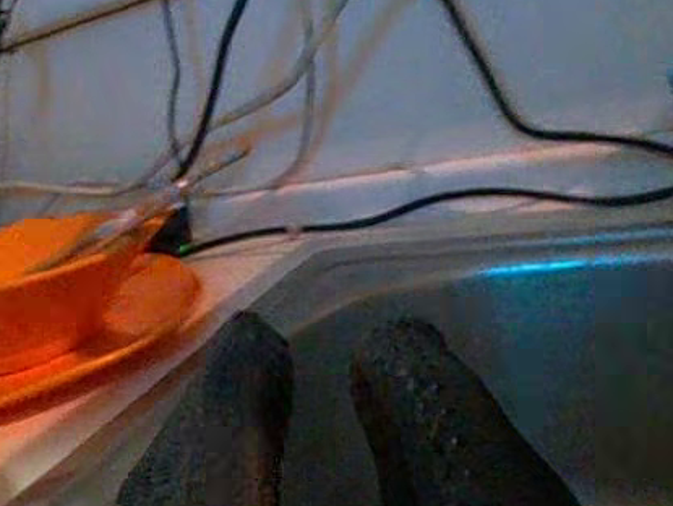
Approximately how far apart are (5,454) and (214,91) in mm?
252

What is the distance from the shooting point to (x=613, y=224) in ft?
1.241

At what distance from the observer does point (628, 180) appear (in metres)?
0.398

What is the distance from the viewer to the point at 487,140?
0.436m

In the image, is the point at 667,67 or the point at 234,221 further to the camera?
the point at 234,221

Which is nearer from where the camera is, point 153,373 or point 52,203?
point 153,373

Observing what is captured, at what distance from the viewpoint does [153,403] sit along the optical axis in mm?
275

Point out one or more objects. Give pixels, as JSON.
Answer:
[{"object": "orange plate", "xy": [13, 386]}]

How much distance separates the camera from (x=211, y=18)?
0.466 m

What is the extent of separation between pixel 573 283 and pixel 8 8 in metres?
0.469

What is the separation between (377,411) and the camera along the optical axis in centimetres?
8.4

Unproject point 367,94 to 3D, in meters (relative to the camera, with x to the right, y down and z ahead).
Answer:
(0.019, -0.106, 0.452)

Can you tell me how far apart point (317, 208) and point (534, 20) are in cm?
18.7

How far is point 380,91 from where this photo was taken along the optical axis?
44.8 centimetres

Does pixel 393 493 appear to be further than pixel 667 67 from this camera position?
No

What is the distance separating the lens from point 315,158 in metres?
0.483

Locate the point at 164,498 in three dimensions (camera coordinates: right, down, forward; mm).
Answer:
(-17, 24, 61)

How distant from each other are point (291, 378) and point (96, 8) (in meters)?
0.488
